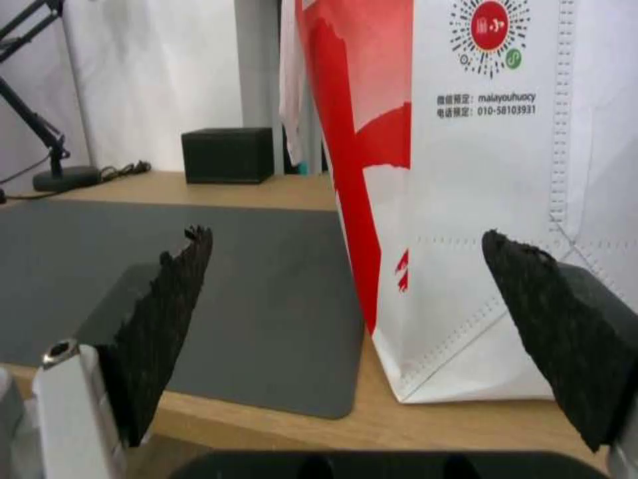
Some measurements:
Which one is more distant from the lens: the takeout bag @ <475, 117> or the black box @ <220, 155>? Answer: black box
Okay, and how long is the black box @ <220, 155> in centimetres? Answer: 22.5
